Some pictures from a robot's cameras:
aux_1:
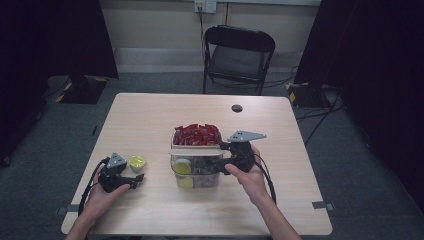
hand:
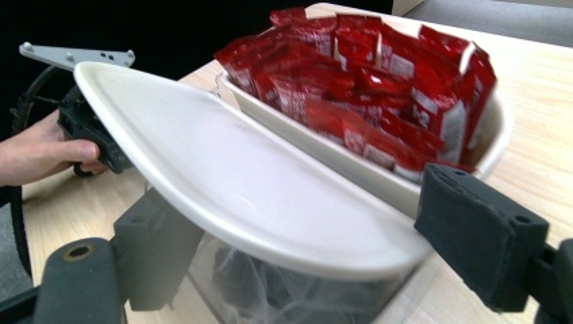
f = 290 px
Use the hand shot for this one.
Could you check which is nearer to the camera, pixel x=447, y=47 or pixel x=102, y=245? pixel x=102, y=245
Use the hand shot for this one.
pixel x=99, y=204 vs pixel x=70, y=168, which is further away pixel x=70, y=168
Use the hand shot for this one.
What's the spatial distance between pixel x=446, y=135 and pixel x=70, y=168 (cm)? 45.0 centimetres
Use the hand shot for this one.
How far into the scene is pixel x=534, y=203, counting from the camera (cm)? 23.2 centimetres
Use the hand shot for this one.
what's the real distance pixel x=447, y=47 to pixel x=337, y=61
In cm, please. 4.9 centimetres
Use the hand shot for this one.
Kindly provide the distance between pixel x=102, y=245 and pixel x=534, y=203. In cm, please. 29.2 centimetres
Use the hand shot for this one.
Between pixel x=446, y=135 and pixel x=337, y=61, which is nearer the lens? pixel x=446, y=135
